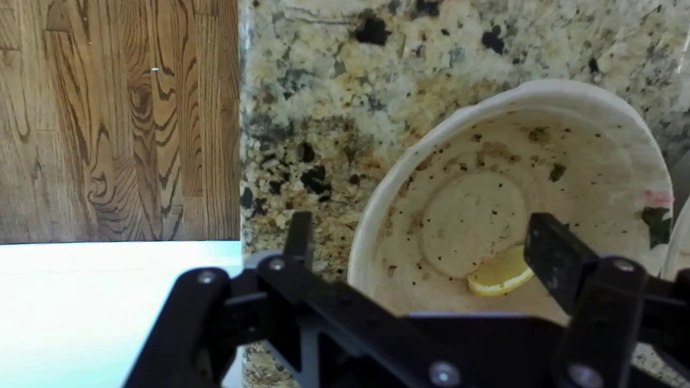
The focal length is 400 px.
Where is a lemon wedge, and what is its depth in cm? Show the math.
Location: (499, 274)
Endpoints: (491, 258), (509, 292)
Apparent size = √((509 - 491)² + (292 - 258)²) = 38 px
Actual size ≈ 2.7 cm
Depth = focal length · actual size / apparent size = 400 · 2.7 / 38 = 28.4 cm
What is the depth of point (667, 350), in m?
0.115
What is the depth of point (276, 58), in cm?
22.5
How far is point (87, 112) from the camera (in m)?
1.042
